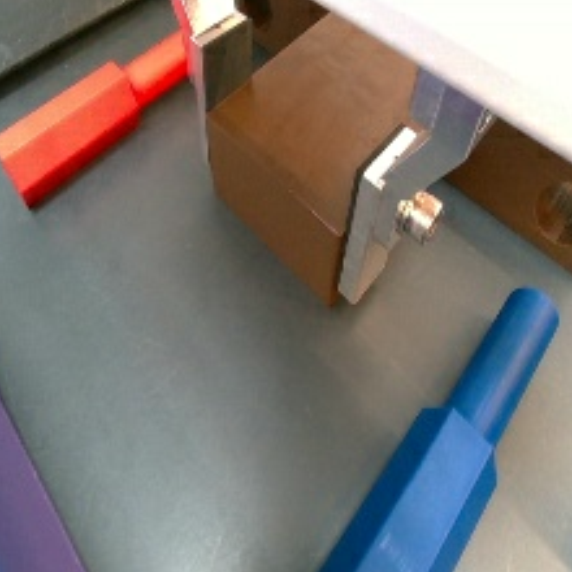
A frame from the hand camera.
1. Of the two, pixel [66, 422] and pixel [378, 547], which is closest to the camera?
pixel [378, 547]
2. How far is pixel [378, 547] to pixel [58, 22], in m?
0.224 m
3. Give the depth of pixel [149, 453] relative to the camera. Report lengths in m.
0.118 m
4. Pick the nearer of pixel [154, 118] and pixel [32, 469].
pixel [32, 469]
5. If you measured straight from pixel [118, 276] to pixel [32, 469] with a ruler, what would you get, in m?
0.057 m
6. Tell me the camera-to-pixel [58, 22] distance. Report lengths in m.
0.197 m
